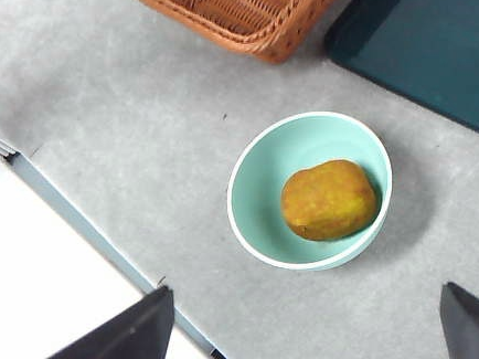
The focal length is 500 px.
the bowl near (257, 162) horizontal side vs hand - Left
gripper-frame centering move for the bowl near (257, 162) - 4 cm to the left, 6 cm down
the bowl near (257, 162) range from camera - 39 cm
